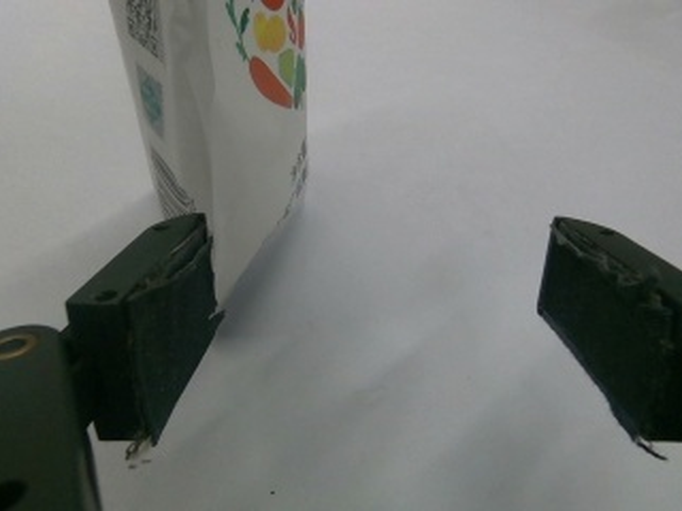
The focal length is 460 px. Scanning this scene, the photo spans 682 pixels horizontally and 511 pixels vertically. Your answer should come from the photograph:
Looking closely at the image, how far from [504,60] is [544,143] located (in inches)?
2.69

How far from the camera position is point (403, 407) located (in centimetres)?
11.8

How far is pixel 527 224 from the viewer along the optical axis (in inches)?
6.39

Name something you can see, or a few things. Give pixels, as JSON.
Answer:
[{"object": "carton", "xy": [216, 96]}]

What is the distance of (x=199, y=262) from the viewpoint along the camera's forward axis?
8.9 centimetres

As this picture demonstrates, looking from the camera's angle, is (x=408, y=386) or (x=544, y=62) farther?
(x=544, y=62)

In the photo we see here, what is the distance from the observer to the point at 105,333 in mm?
69

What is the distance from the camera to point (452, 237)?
156 mm

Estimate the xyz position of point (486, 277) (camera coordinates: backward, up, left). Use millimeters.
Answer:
(-146, -7, -46)

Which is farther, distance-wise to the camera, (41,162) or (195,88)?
(41,162)

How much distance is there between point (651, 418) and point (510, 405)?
4.9 centimetres

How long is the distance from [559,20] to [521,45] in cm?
4.7

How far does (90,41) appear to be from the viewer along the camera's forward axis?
22.4cm

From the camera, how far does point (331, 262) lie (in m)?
0.146

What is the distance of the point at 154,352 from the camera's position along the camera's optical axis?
7.5 cm

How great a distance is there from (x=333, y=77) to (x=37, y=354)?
18.3 centimetres

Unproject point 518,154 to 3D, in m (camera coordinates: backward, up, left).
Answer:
(-0.188, 0.041, -0.073)

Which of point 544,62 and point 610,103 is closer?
point 610,103
